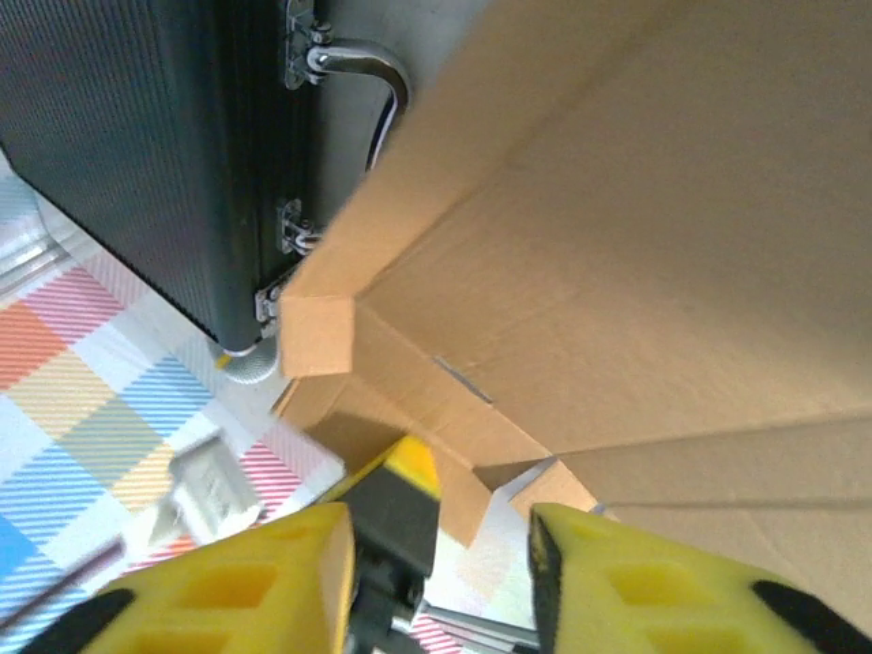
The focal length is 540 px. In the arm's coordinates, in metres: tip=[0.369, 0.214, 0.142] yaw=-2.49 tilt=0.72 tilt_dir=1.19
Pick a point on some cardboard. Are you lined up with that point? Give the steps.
Cardboard: at (664, 173)
Where the gripper would land if it went straight down: (684, 200)
Offset right in the picture ≈ -0.009 m
Offset up in the picture ≈ 0.007 m
Picture right, in the arm's axes = (cos(yaw), sin(yaw)) = (cos(-2.49), sin(-2.49)) = (-0.795, -0.606)
Picture up, in the arm's axes = (-sin(yaw), cos(yaw)) = (0.606, -0.795)
Move = offset right × picture right + offset up × picture up = -0.009 × (-0.795, -0.606) + 0.007 × (0.606, -0.795) = (0.011, 0.000) m
Target = tip + move = (0.369, 0.214) + (0.011, 0.000) = (0.380, 0.214) m
Length of the move = √(0.011² + 0.000²) = 0.011 m
Lined up (within 0.02 m)? 0.011 < 0.02, so yes
